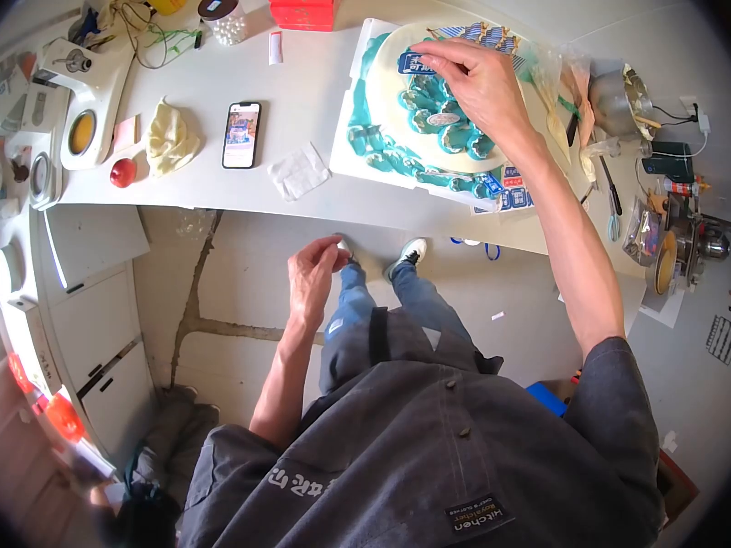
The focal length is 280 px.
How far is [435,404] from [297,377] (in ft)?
0.647

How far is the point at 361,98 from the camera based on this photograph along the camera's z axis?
0.385m

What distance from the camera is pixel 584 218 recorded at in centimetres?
22.6

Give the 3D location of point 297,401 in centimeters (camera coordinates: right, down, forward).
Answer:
(-9.9, 19.0, 37.9)

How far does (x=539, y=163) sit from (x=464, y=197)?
0.791ft

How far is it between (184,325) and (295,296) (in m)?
1.396

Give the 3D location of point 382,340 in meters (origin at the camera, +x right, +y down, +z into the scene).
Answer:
(0.029, 0.112, 0.469)

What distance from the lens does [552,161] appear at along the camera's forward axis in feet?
0.735

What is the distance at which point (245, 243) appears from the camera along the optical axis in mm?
1332

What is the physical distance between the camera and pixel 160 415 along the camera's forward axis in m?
1.216

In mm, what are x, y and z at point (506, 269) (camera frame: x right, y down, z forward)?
(868, -22, 1575)

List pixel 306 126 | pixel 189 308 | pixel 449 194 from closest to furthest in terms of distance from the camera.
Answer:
1. pixel 449 194
2. pixel 306 126
3. pixel 189 308

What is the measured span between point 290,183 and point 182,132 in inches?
11.20

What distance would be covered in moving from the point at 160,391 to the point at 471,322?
2103mm

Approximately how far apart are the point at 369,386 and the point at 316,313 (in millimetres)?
125

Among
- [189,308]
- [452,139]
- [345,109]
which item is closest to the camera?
[452,139]

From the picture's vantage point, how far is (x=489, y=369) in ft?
1.631

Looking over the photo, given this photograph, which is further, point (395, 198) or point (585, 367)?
point (395, 198)

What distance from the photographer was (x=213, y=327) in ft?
4.586

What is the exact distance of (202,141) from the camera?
1.581 ft

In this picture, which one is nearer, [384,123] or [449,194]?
[384,123]

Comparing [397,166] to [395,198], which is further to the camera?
[395,198]

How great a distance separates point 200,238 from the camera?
1253 millimetres
